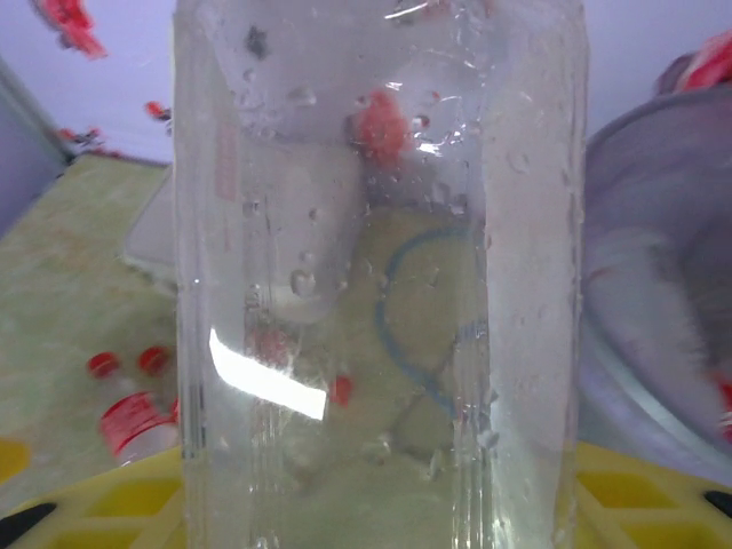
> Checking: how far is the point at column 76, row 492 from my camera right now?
6.7 cm
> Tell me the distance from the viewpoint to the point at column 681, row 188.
32.6 cm
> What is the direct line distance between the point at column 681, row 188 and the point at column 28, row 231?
83.3 cm
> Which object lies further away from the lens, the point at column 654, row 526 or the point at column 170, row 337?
the point at column 170, row 337
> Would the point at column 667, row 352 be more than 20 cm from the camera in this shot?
yes
